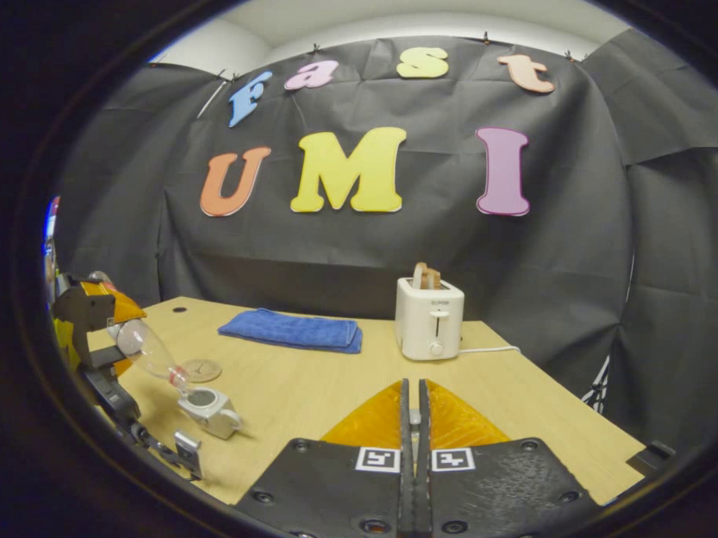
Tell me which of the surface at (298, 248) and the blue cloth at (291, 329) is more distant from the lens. The surface at (298, 248)
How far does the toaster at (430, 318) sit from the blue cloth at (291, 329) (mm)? 349 mm
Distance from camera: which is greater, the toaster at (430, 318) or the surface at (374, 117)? The surface at (374, 117)
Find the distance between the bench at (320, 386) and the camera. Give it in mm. 394 mm
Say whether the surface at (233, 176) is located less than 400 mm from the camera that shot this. Nope
